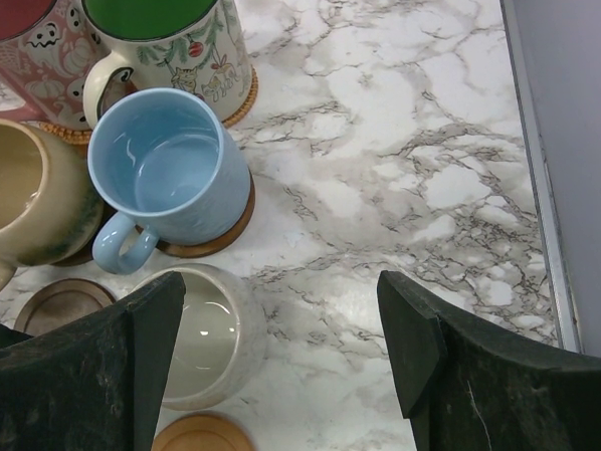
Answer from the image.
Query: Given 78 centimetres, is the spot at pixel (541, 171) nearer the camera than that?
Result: yes
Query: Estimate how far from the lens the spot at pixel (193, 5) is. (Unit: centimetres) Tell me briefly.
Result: Around 26.2 centimetres.
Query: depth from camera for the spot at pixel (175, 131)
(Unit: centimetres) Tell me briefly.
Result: About 32.3 centimetres.
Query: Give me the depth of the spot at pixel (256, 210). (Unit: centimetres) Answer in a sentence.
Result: It's about 34.7 centimetres away.
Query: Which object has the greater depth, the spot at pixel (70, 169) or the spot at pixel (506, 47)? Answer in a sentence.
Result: That would be the spot at pixel (506, 47).
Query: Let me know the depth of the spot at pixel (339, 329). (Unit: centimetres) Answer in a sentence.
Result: That's 32.0 centimetres.
